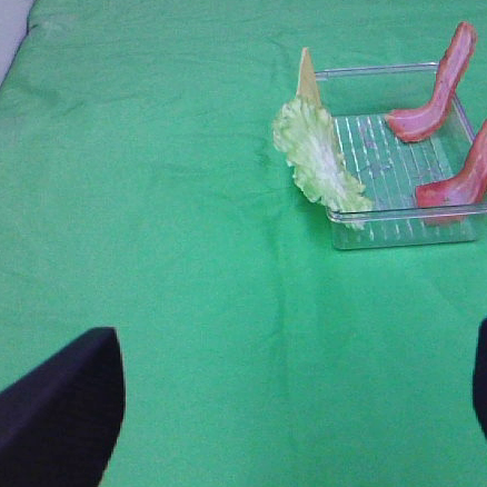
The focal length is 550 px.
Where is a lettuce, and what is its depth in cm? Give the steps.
Location: (304, 130)
Edges: (289, 101), (341, 211)
Apparent span = √((341 − 289)² + (211 − 101)²) = 122 px
Physical span ≈ 10.0 cm
Depth = focal length × physical span / apparent span = 550 × 10.0 / 122 = 45.1 cm
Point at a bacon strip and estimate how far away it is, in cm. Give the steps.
Location: (413, 125)
Edges: (400, 137), (475, 43)
Apparent span = √((475 − 400)² + (137 − 43)²) = 120 px
Physical span ≈ 10.7 cm
Depth = focal length × physical span / apparent span = 550 × 10.7 / 120 = 49.0 cm
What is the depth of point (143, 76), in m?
0.615
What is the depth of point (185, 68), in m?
0.625
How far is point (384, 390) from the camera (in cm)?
37.1
